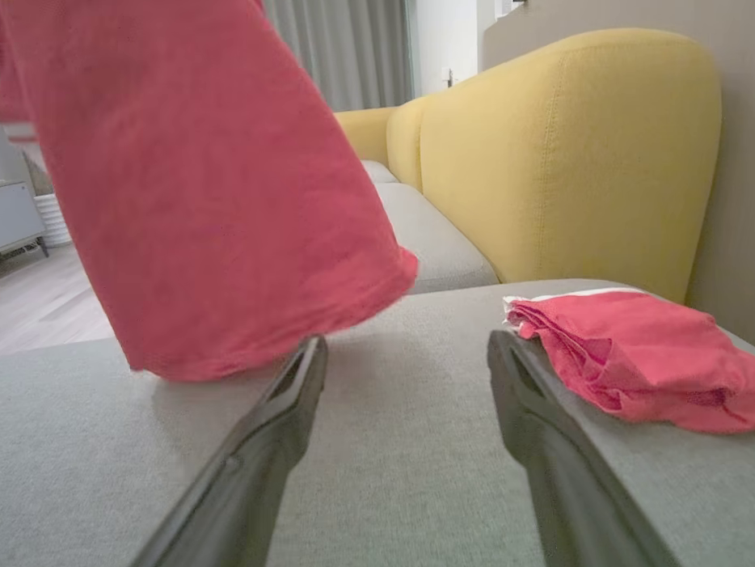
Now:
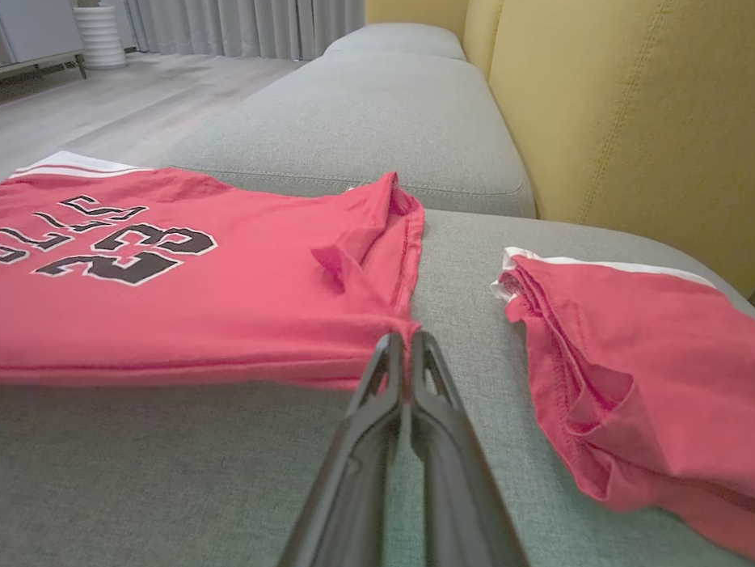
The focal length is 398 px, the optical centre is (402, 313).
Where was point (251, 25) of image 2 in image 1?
hidden
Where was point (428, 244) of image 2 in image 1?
[443, 313]
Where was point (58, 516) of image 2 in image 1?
[286, 517]
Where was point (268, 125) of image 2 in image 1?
hidden
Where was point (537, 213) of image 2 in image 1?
[501, 281]
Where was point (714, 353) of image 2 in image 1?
[655, 324]
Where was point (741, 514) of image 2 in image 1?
[706, 408]
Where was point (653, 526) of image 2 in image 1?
[659, 432]
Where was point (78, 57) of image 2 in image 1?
[40, 238]
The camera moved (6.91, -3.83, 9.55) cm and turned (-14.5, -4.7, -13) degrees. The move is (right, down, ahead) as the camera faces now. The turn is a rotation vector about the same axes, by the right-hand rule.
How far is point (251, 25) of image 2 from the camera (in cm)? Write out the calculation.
Same point in image 1: hidden, so can't triangulate
Depth by eye ≈ 303.8 cm
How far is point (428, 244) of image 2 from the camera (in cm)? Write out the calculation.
Same point in image 1: (443, 313)
Lens distortion: small
Without the rotation = (443, 313) rotated by (14.5, 4.7, 13) degrees = (489, 224)
Shift in x = 489 - 428 = 61 px
Pixels from centre = 489 - 402 = 87 px
Depth = (focal length * move right - pixels from centre * move ahead) / shift = (398 * 6.91 - 87 * 9.55) / 61 = (2750.18 - 830.85) / 61 = 1919.33 / 61 = 31.5 cm
